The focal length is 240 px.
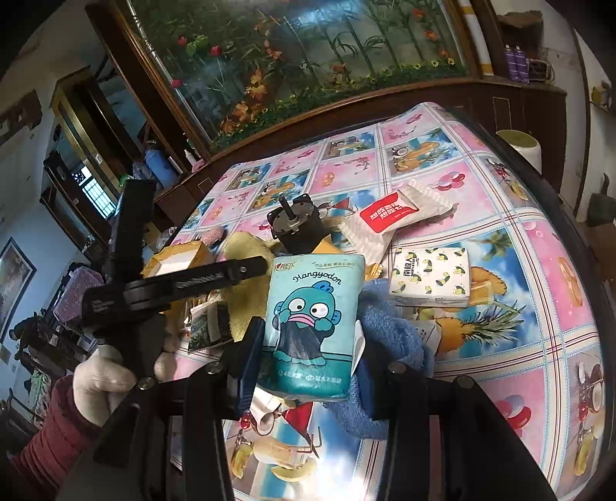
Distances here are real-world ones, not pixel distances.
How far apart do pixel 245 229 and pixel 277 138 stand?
1.078m

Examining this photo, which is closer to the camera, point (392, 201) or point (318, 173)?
point (392, 201)

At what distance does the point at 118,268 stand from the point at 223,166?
1582 millimetres

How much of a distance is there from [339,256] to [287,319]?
4.2 cm

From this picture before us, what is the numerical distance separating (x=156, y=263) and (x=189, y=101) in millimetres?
1394

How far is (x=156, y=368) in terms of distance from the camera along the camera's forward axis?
0.473 feet

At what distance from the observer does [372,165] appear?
0.403 metres

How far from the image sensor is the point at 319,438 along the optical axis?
15.2 cm

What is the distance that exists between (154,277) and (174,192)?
1.734 m

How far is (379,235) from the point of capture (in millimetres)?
239

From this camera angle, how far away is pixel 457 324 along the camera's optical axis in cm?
16.7

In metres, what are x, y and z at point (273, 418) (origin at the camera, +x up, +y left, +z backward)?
(-0.141, 0.028, -0.179)

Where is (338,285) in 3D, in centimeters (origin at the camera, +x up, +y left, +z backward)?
(-1.1, -1.6, -11.1)

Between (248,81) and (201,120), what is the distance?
45.8 centimetres

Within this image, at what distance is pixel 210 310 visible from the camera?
290mm

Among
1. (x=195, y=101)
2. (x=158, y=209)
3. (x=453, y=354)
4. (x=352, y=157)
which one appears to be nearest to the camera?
(x=453, y=354)

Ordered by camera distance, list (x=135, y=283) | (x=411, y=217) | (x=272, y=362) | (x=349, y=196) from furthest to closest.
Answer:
(x=349, y=196) → (x=411, y=217) → (x=135, y=283) → (x=272, y=362)

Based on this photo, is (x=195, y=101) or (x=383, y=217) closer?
(x=383, y=217)

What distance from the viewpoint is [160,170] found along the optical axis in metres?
1.509

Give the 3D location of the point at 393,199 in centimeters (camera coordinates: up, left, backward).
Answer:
(7.3, -10.2, -25.7)

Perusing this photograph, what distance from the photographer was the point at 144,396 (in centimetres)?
5.7

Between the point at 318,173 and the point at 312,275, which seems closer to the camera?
the point at 312,275

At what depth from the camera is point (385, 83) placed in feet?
3.145
